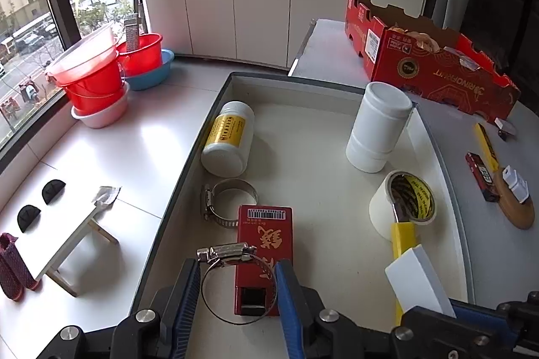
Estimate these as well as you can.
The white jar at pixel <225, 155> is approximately 32 millimeters in width.
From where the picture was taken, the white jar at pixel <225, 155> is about 181 millimeters away.
